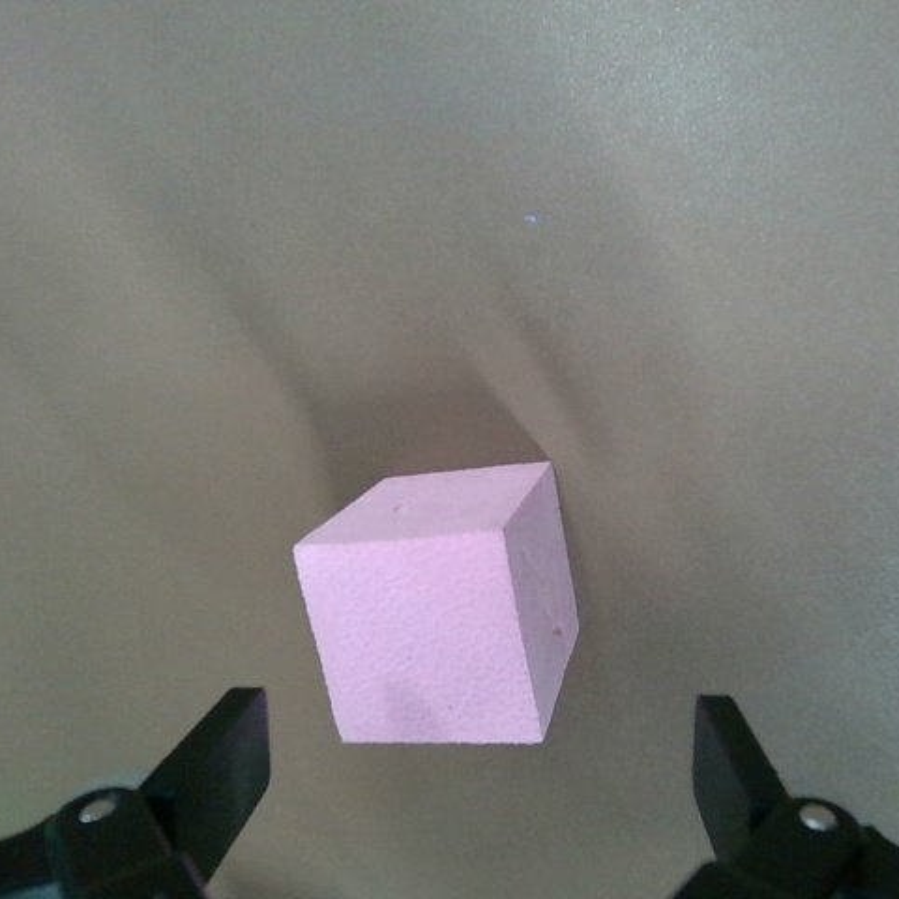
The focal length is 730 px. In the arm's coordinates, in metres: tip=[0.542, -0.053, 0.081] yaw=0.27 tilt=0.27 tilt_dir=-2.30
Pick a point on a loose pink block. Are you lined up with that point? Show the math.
Loose pink block: at (439, 607)
Spot straight below the gripper: (510, 675)
Offset right in the picture ≈ -0.018 m
Offset up in the picture ≈ 0.017 m
Picture right, in the arm's axes = (cos(yaw), sin(yaw)) = (cos(0.27), sin(0.27)) = (0.964, 0.267)
Picture up, in the arm's axes = (-sin(yaw), cos(yaw)) = (-0.267, 0.964)
Move = offset right × picture right + offset up × picture up = -0.018 × (0.964, 0.267) + 0.017 × (-0.267, 0.964) = (-0.022, 0.012) m
Goal = tip + move = (0.542, -0.053) + (-0.022, 0.012) = (0.520, -0.041) m
Length of the move = √((-0.022)² + 0.012²) = 0.025 m
Lined up (within 0.02 m)? 0.025 ≥ 0.02, so no
